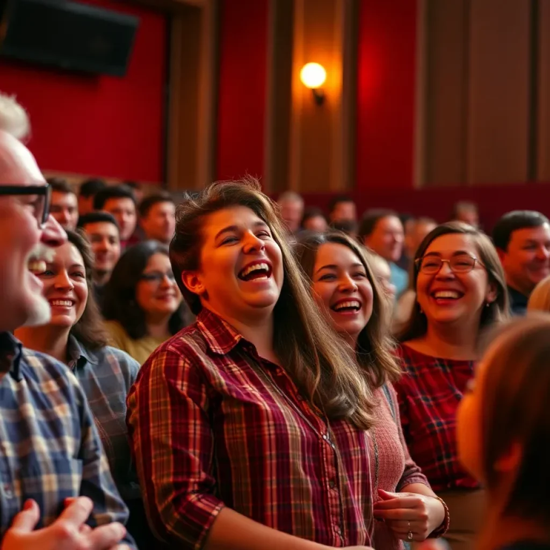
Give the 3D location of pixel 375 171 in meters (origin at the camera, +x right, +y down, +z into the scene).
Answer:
(0.89, -0.92, 7.47)

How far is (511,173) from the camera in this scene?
670 cm

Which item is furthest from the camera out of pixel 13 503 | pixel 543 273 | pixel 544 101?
pixel 544 101

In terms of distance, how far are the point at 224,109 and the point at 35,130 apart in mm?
1889

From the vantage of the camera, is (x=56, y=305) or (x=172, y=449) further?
(x=56, y=305)

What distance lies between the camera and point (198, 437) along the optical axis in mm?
1633

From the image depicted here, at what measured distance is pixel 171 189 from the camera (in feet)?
28.6

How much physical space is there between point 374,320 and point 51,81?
625 cm

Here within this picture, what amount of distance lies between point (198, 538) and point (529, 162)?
565 centimetres

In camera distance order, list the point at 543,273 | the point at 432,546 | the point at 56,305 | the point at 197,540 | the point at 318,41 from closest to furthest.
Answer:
1. the point at 432,546
2. the point at 197,540
3. the point at 56,305
4. the point at 543,273
5. the point at 318,41

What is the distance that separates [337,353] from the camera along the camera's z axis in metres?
1.97

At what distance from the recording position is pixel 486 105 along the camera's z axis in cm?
679

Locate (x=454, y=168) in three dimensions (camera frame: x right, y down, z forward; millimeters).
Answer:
(1495, -890, 7051)

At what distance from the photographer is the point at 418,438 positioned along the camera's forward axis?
2.33m

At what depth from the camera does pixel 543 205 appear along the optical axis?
5.82m

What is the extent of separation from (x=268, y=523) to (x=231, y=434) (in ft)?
0.60

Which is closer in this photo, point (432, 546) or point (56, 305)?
point (432, 546)

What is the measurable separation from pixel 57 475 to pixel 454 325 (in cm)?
154

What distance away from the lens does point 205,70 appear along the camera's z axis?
8500 mm

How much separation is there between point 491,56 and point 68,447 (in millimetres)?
6133

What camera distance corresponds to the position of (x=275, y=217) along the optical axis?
2.03 metres

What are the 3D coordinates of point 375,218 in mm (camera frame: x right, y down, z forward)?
(602, -336, 5051)

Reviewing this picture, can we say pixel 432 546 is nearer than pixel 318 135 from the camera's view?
Yes
